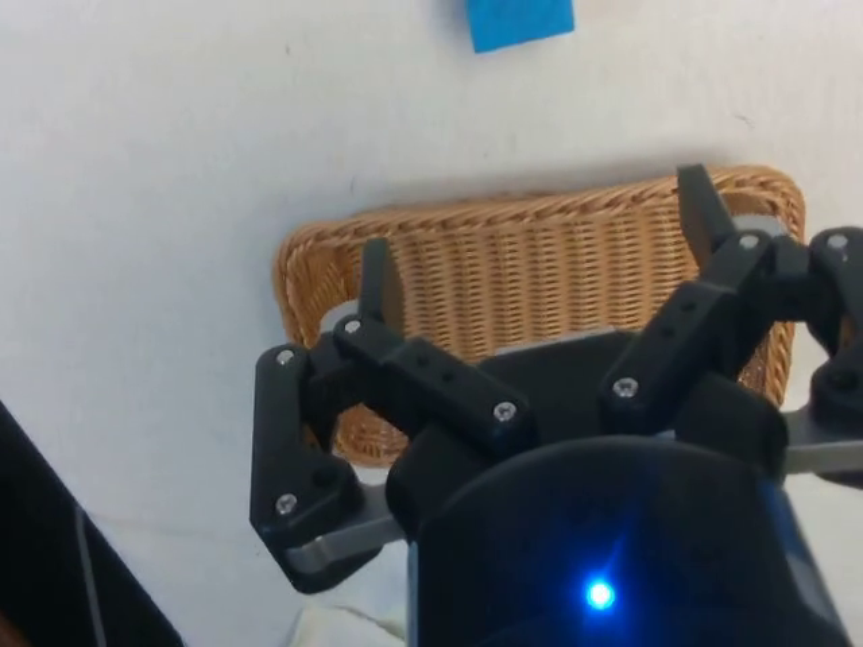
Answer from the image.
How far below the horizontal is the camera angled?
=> Roughly 52°
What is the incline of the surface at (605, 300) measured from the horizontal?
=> Roughly 3°
